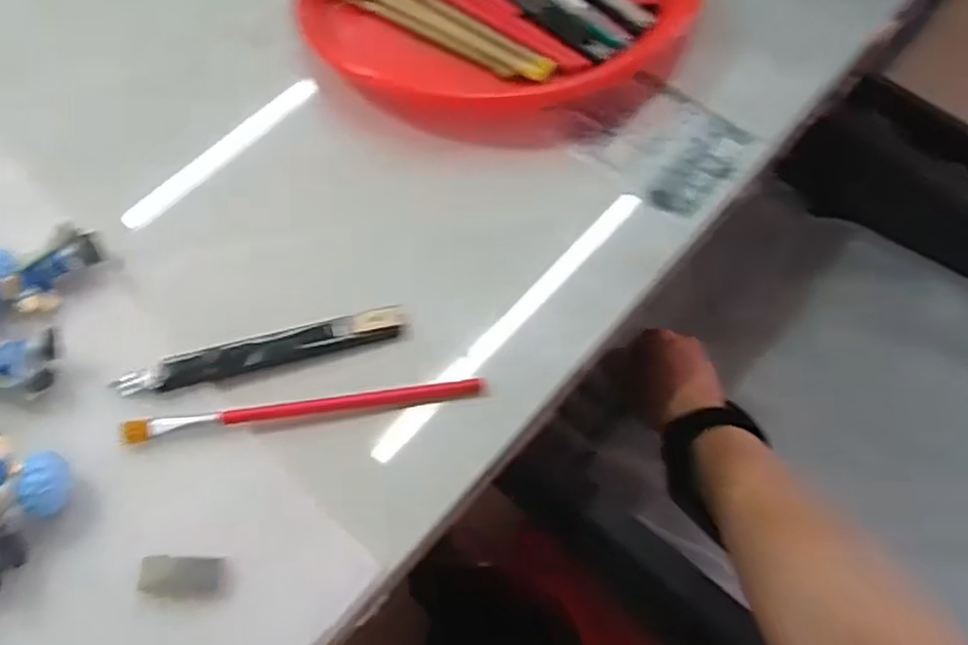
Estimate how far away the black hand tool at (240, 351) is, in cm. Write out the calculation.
Edge pixels: (114, 389), (404, 316)
Real span across the line of sight ≈ 14.4 cm
Span in the image = √((404 - 114)² + (389 - 316)²) = 299 px
Focal length ≈ 770 px
Depth = focal length · real span / span in the image = 770 · 14.4 / 299 = 37.1 cm
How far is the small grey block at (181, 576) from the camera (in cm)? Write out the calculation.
Edge pixels: (139, 575), (224, 578)
Real span across the line of sight ≈ 3.5 cm
Span in the image = √((224 - 139)² + (578 - 575)²) = 85 px
Depth = focal length · real span / span in the image = 770 · 3.5 / 85 = 31.7 cm
